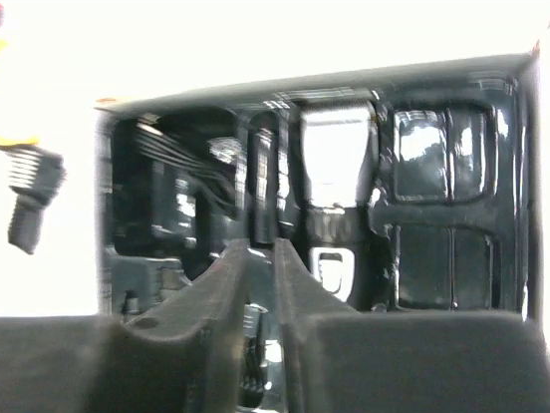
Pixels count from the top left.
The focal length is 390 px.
Need depth of point (146, 303) from the camera. Roughly is fine.
About 27 cm
So how far is point (176, 37) from point (521, 79)? Roughly is fine.
About 25 cm
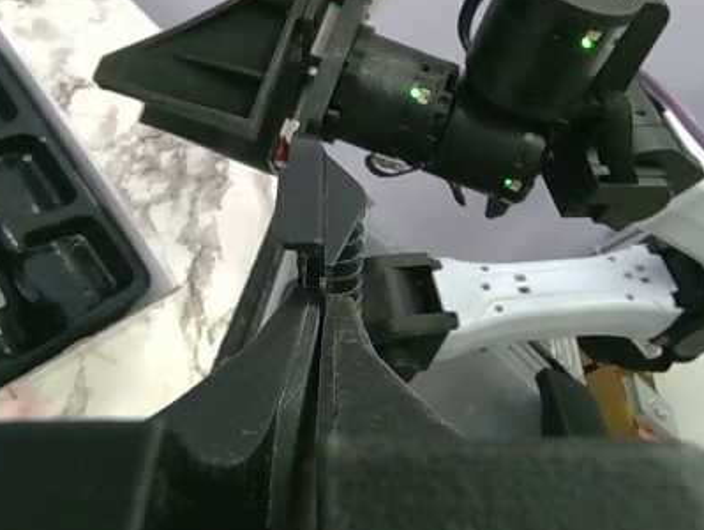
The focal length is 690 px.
Need depth of point (434, 212) from the camera. Roughly is fine.
About 82 cm
So how far is point (29, 246) from point (434, 212)? Roughly is fine.
About 52 cm
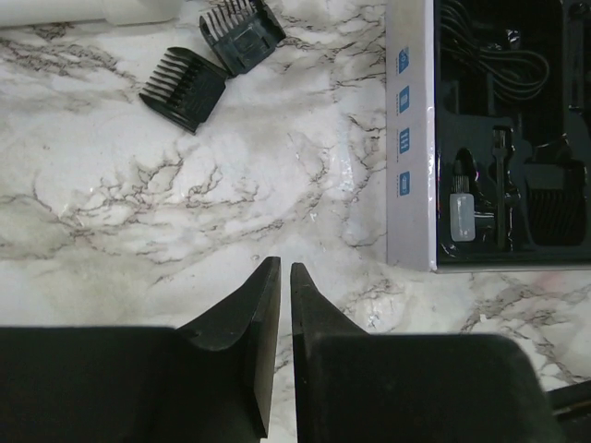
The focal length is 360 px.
Need depth of point (248, 222) from the camera. Roughly is fine.
About 26 cm
So how far is point (0, 266) from point (71, 35)? Roughly is fine.
About 16 cm
